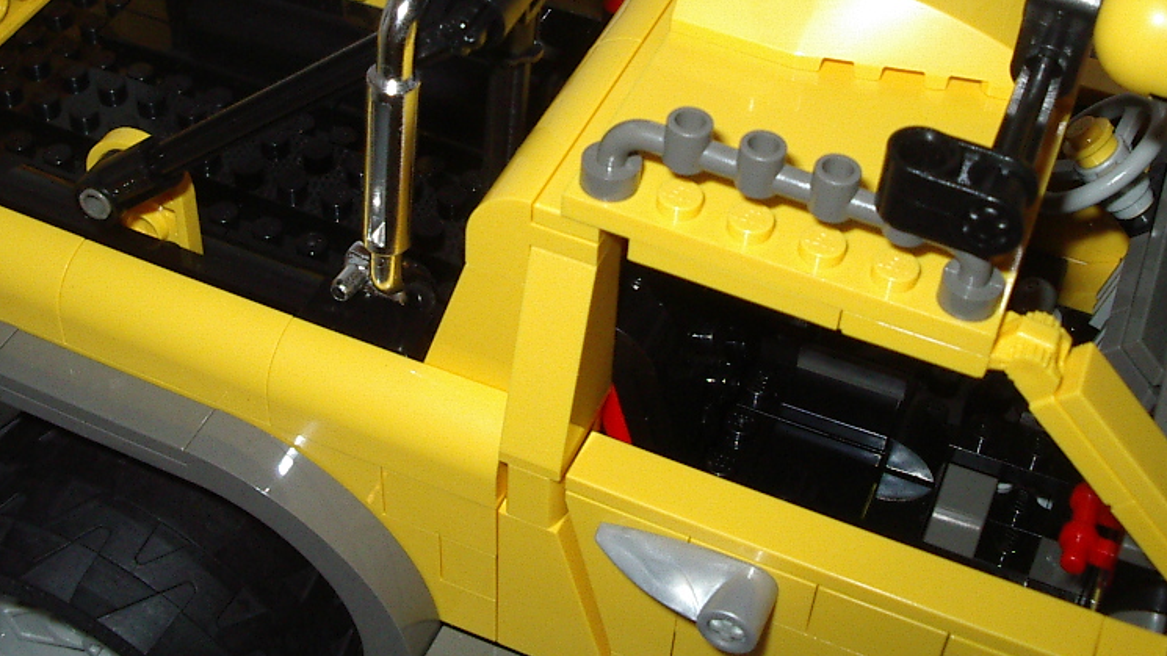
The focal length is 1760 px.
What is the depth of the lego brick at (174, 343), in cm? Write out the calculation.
Edge pixels: (62, 285), (270, 366)
Physical size ≈ 3.0 cm
Size in the image = √((270 − 62)² + (366 − 285)²) = 223 px
Distance = focal length × physical size ÷ size in the image = 1760 × 3.0 ÷ 223 = 23.7 cm
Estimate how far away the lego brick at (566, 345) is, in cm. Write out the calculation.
Edge pixels: (578, 259), (546, 477)
Physical size ≈ 2.6 cm
Size in the image = √((578 − 546)² + (477 − 259)²) = 220 px
Distance = focal length × physical size ÷ size in the image = 1760 × 2.6 ÷ 220 = 20.8 cm
